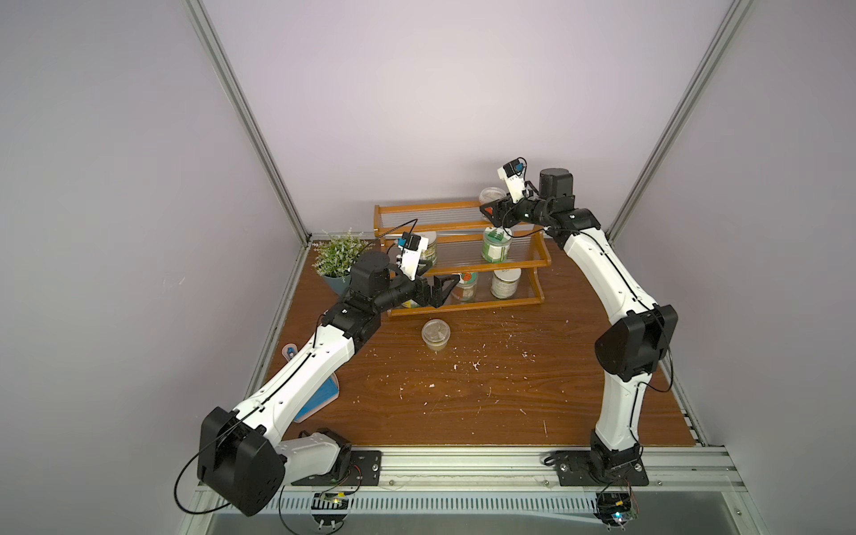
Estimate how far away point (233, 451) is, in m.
0.439
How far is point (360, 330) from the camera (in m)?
0.551
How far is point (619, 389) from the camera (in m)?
0.569
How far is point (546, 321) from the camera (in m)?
0.996
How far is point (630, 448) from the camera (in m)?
0.639
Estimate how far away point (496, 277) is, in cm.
97.1
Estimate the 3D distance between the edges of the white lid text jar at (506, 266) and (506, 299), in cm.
11.3
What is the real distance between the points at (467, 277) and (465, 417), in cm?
38.5
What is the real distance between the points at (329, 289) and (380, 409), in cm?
42.3
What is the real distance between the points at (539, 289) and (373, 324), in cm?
63.3
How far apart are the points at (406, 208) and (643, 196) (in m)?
0.804
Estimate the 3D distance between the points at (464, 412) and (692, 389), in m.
0.652
